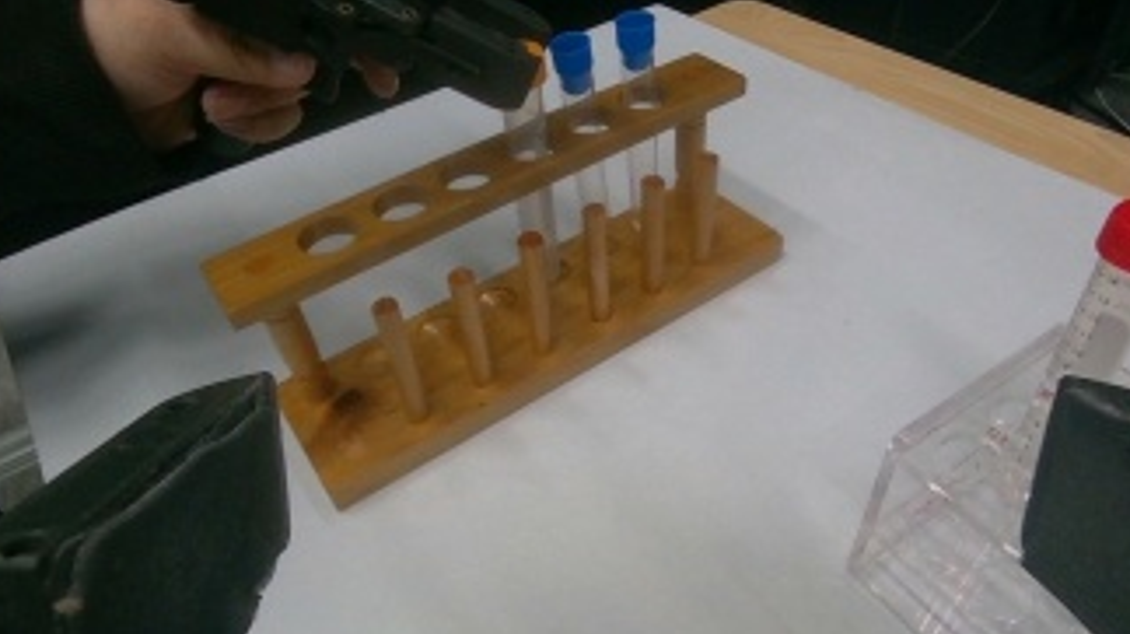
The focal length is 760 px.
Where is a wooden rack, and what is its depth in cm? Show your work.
Position in the image: (383, 404)
Endpoints: (460, 153), (583, 369)
Size in the image = √((583 − 460)² + (369 − 153)²) = 249 px
Actual size ≈ 10.3 cm
Distance = focal length × actual size / size in the image = 760 × 10.3 / 249 = 31.4 cm
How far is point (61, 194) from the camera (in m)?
0.307
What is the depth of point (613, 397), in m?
0.327
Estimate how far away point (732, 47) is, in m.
0.551
